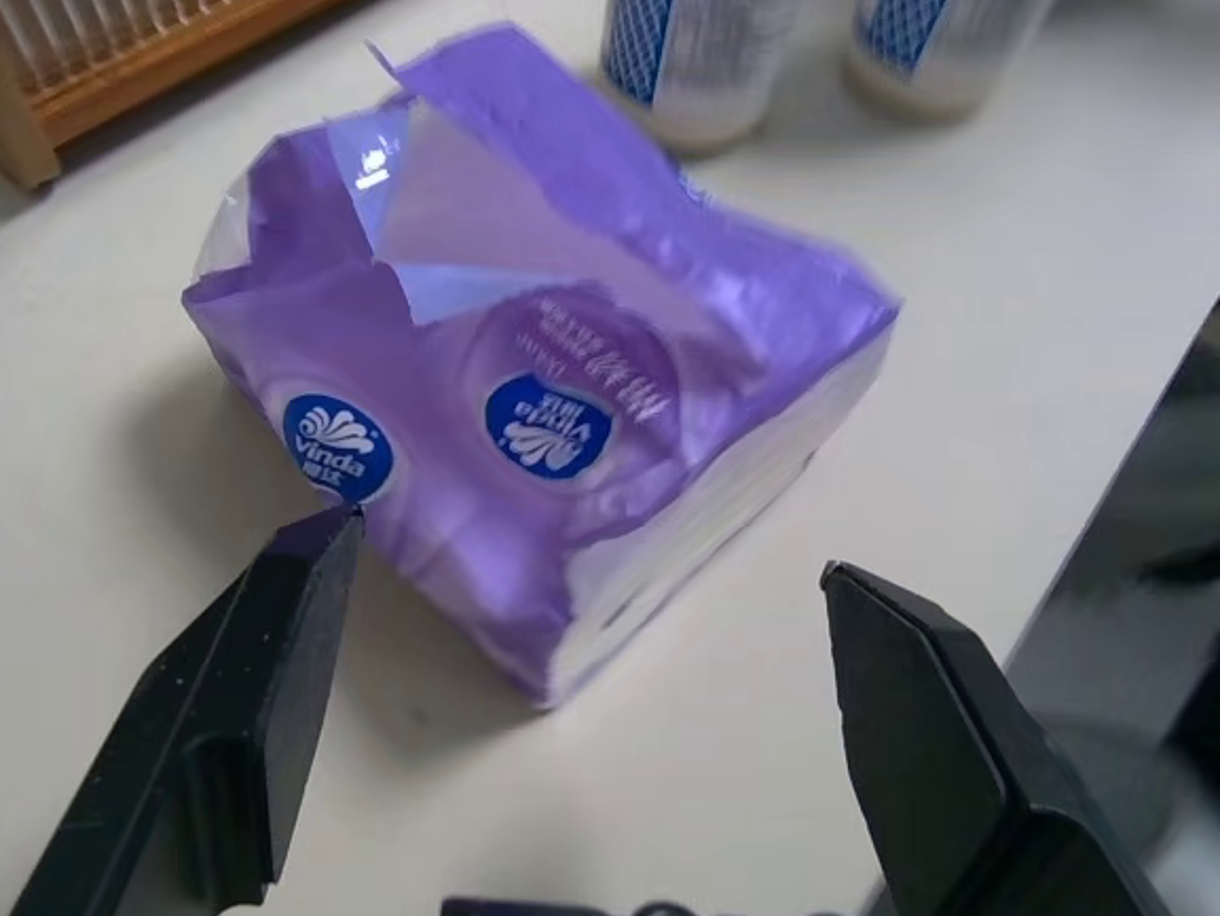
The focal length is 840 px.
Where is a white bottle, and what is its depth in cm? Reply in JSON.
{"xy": [692, 53], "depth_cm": 23.6}
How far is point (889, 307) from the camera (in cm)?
15.6
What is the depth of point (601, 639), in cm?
16.7
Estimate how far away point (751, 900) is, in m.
0.156
